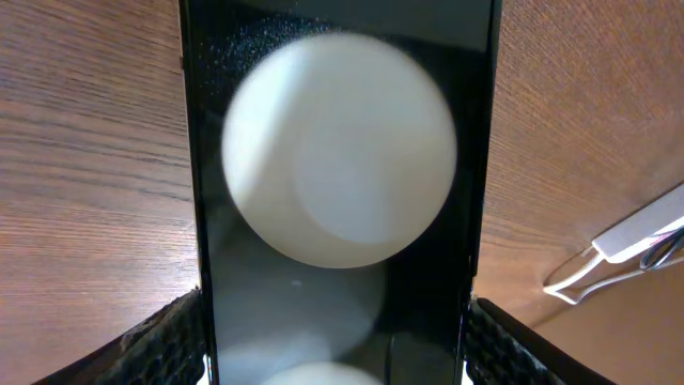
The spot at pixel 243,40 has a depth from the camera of 2.9 inches.
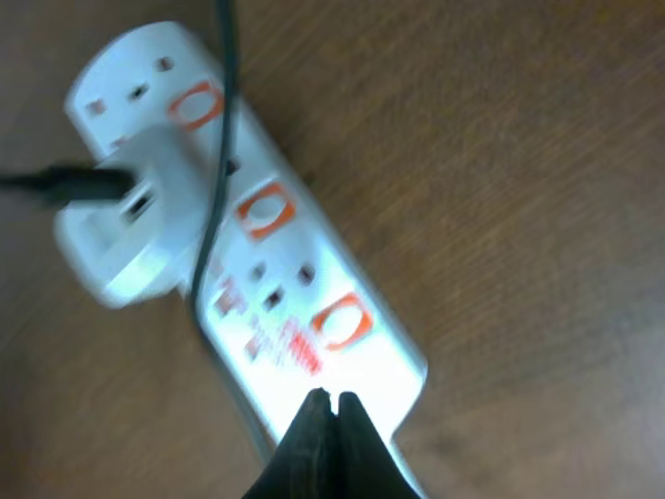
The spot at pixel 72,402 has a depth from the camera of 10.3 inches.
